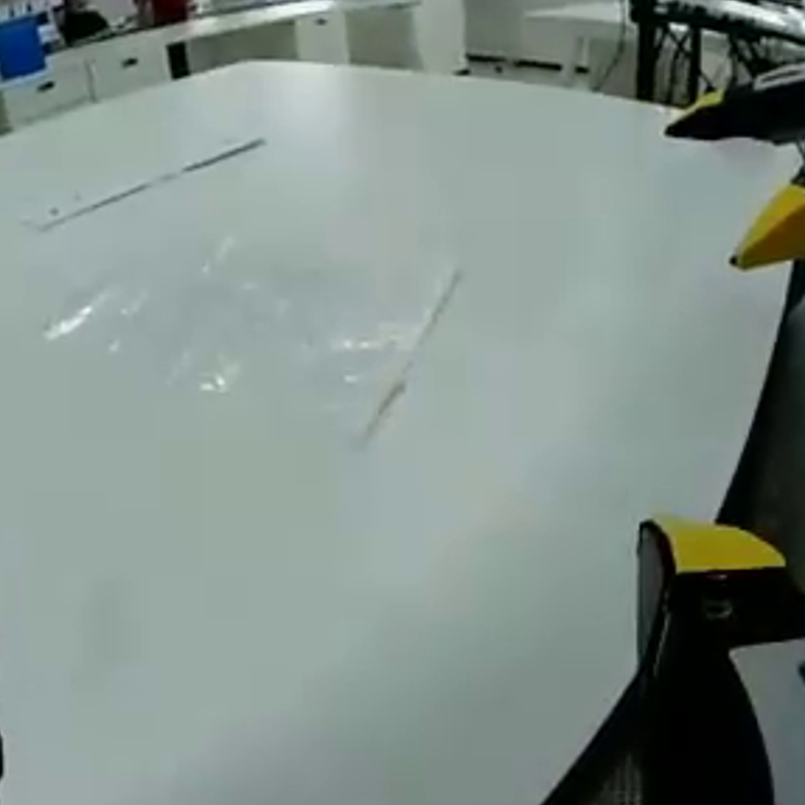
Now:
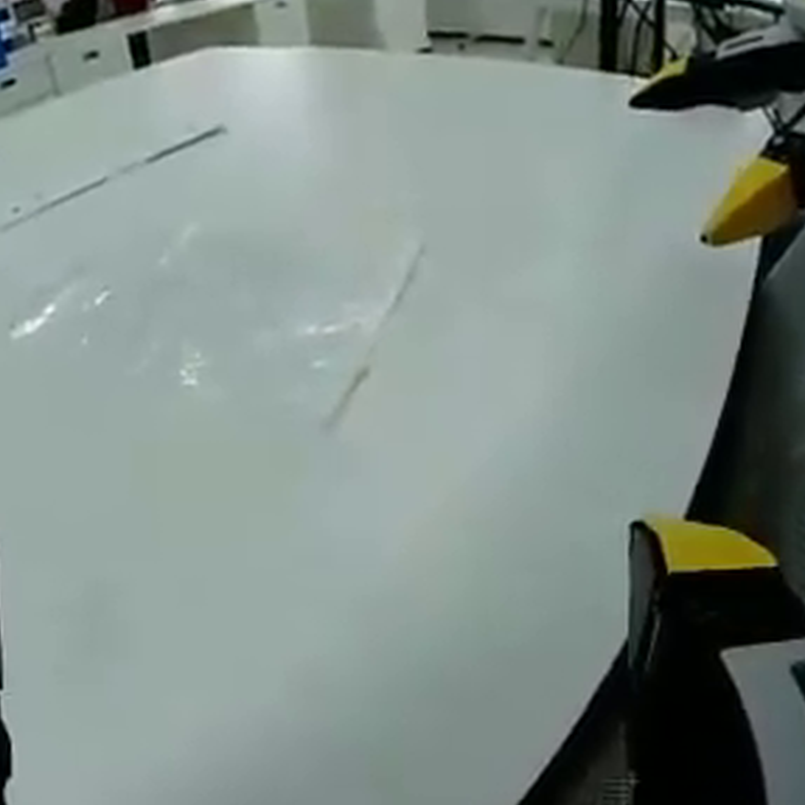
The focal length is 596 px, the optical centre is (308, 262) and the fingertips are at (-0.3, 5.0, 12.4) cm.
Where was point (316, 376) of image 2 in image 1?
[349, 390]
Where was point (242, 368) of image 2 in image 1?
[275, 380]
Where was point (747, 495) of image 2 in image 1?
[770, 526]
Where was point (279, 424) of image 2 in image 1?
[309, 437]
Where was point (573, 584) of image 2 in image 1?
[595, 602]
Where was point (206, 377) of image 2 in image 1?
[238, 387]
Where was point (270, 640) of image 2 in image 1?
[289, 649]
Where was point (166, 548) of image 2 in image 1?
[188, 554]
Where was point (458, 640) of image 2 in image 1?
[479, 654]
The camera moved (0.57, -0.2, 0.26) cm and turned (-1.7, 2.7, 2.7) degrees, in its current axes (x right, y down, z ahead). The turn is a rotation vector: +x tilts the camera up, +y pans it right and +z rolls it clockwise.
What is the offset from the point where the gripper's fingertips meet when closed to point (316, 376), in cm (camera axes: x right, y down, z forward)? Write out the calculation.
Same point in image 1: (349, 390)
Lens distortion: too large to triangulate
Estimated depth ≈ 30.3 cm
Right of the camera = (x - centre x) × depth / focal length = (316 - 308) × 30.3 / 596 = 0.4 cm
Down from the camera = (y - centre y) × depth / focal length = (376 - 262) × 30.3 / 596 = 5.8 cm
Offset = (right, down, depth) - fingertips = (0.4, 5.8, 30.3) - (-0.3, 5.0, 12.4) = (0.7, 0.8, 17.9) cm
Would closing now pinch that exact spot? no
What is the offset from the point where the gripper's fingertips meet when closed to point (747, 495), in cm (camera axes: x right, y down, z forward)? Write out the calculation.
Same point in image 1: (770, 526)
Lens distortion: too large to triangulate
Estimated depth ≈ 20.6 cm
Right of the camera ≈ 20.5 cm
Down from the camera ≈ 10.9 cm
Offset = (right, down, depth) - fingertips = (20.5, 10.9, 20.6) - (-0.3, 5.0, 12.4) = (20.8, 5.9, 8.2) cm
Would closing now pinch that exact spot? no
